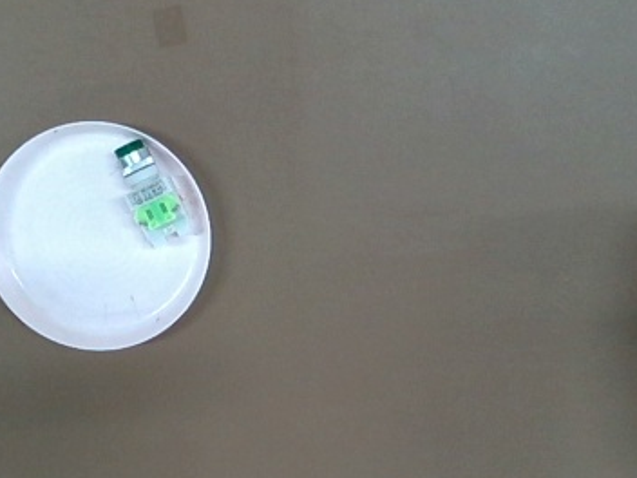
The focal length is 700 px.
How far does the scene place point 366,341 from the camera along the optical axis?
592 millimetres

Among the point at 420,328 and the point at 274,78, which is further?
the point at 420,328

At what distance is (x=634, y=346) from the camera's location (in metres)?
0.61

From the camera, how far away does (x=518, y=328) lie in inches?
23.62

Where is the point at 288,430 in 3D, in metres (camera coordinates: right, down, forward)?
(-0.026, 0.163, 0.598)

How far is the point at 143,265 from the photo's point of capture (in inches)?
22.30

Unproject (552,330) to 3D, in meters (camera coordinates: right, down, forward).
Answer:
(0.192, 0.076, 0.602)

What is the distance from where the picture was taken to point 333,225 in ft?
1.89

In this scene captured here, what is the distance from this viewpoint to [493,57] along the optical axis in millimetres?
567

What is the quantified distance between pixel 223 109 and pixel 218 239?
4.14 inches

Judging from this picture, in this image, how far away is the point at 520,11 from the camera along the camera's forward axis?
563mm

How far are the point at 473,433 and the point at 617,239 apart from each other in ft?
0.65

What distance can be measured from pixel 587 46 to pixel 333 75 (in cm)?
19.9

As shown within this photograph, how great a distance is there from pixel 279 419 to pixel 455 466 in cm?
15.6

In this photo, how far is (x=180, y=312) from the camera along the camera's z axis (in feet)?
1.84

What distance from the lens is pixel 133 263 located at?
1.855 ft

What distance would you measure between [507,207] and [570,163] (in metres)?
0.06

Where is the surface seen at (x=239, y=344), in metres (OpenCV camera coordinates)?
(-0.067, 0.089, 0.584)

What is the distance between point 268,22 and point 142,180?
0.520 feet

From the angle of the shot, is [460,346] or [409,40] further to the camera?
[460,346]
